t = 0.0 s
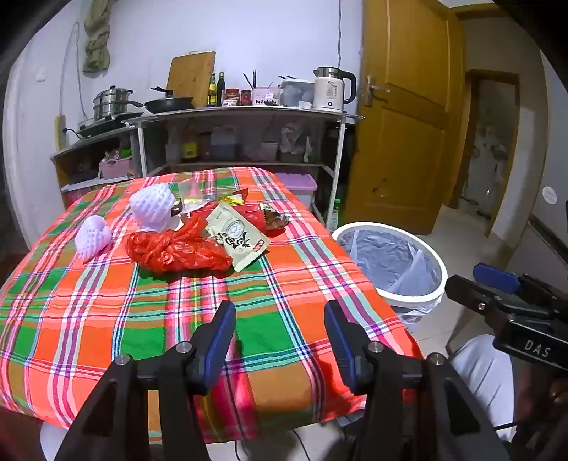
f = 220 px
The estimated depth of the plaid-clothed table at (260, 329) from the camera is 178mm.
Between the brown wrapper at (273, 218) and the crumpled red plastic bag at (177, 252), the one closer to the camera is the crumpled red plastic bag.
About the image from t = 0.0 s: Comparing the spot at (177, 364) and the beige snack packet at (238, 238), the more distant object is the beige snack packet at (238, 238).
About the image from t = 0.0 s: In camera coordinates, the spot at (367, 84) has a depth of 844mm.
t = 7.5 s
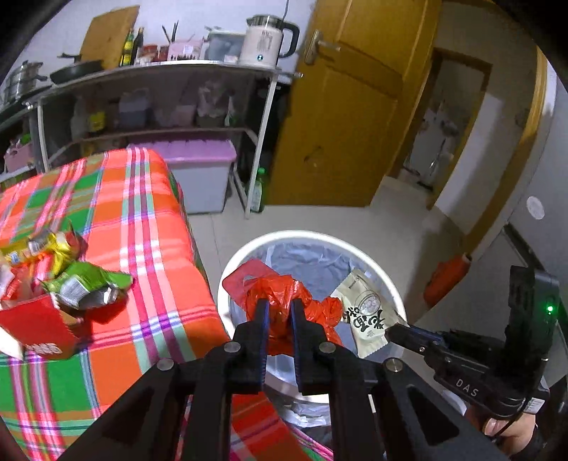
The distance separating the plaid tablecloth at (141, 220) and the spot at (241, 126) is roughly 1010mm.
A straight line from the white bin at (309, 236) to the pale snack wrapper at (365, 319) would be 172mm long.
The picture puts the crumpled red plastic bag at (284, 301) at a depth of 124mm.
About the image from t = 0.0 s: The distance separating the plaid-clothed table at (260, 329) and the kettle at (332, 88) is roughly 1028mm.
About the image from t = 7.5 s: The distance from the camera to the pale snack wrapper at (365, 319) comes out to 190mm.
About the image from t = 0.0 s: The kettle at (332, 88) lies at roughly 780mm from the camera.
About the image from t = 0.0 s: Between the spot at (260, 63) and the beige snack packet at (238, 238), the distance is 1359mm.
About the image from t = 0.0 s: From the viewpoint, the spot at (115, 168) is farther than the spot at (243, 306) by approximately 648mm.
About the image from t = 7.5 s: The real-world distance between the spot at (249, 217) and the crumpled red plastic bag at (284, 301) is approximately 1025mm.
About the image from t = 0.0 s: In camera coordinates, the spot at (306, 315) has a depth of 195mm.
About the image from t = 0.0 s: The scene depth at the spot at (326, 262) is 266mm.
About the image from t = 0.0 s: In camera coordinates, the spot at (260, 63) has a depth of 997mm.
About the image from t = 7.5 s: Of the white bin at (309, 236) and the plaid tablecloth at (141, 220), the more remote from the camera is the white bin.
